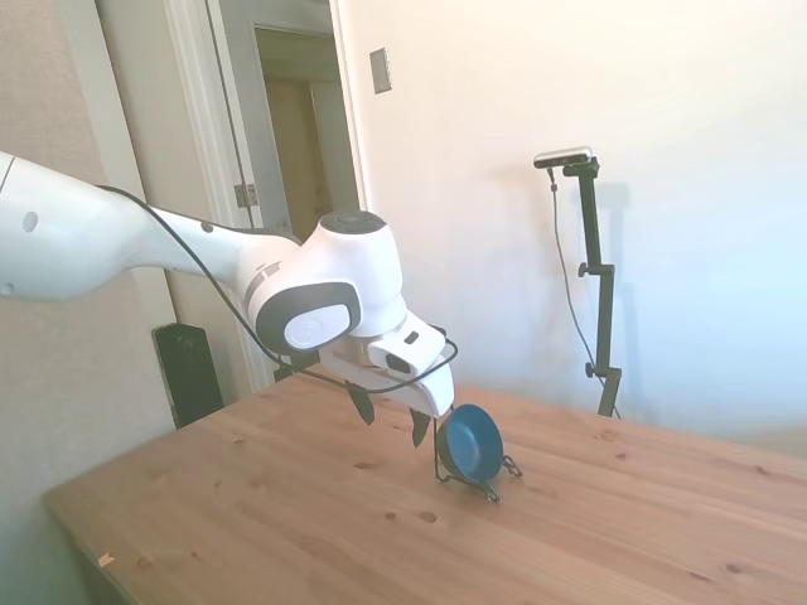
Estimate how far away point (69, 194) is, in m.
0.383
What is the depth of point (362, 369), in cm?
65.0
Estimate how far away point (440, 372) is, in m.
0.592
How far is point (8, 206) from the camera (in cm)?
34.9
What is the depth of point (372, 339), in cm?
57.1
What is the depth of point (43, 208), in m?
0.363
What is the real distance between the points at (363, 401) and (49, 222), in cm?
45.3
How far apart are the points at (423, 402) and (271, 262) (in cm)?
24.8
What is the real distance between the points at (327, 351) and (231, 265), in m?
0.179
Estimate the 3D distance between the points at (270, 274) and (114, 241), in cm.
14.8
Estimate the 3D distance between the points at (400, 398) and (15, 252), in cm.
42.4
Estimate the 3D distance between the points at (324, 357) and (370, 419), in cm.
12.7
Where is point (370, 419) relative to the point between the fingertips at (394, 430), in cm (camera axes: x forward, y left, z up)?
1.3, 3.6, 1.4
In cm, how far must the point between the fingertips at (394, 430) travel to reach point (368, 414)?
4.4
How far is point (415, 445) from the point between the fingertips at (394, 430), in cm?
4.7
